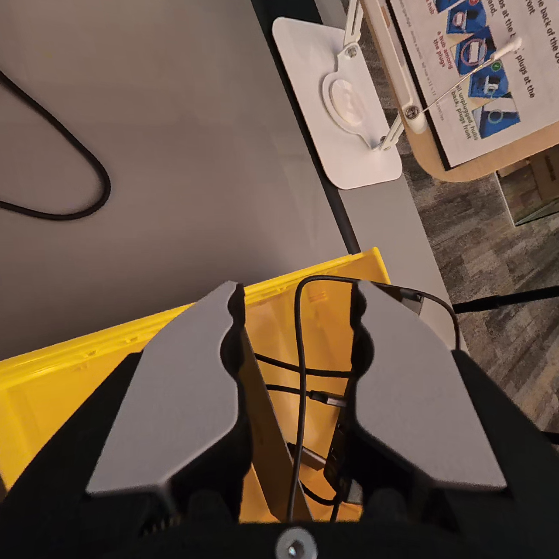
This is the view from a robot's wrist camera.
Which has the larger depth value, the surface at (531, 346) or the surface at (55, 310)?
That would be the surface at (531, 346).
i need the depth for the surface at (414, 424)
Around 2.7 inches.
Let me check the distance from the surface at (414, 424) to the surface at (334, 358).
The distance is about 12.7 inches.
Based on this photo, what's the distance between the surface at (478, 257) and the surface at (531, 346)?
That's roughly 28.8 inches.
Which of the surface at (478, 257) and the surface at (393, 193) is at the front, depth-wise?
The surface at (393, 193) sits closer.
